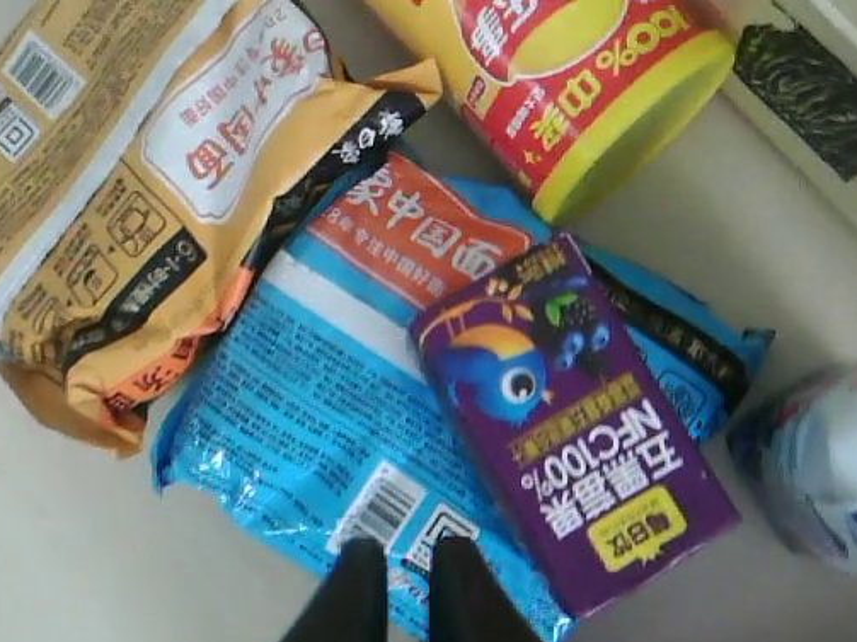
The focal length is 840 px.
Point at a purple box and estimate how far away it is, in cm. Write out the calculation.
Pixel: (571, 418)
Opposite edges: (481, 476), (652, 376)
Size in pixels = sqrt((652 - 481)^2 + (476 - 376)^2) = 198 px
Physical size: about 5.0 cm
Depth = focal length * physical size / size in pixels = 840 * 5.0 / 198 = 21.2 cm
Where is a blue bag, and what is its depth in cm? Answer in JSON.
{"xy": [312, 441], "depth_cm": 24.9}
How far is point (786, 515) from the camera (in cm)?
23.0
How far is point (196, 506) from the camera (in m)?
0.304
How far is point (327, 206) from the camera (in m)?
0.256
